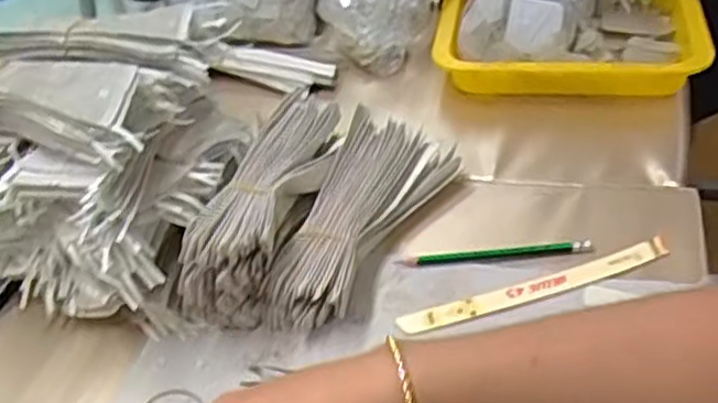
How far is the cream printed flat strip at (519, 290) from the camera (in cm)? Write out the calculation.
Edge pixels: (400, 331), (665, 245)
Real size ≈ 20.1 cm
Apparent size = √((665 − 400)² + (331 − 245)²) = 279 px
Focal length ≈ 760 px
Depth = focal length × real size ÷ apparent size = 760 × 20.1 ÷ 279 = 54.8 cm
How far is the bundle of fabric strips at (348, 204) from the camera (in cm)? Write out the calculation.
Edge pixels: (415, 129), (307, 329)
Real size ≈ 17.9 cm
Apparent size = √((415 − 307)² + (329 − 129)²) = 227 px
Depth = focal length × real size ÷ apparent size = 760 × 17.9 ÷ 227 = 59.9 cm
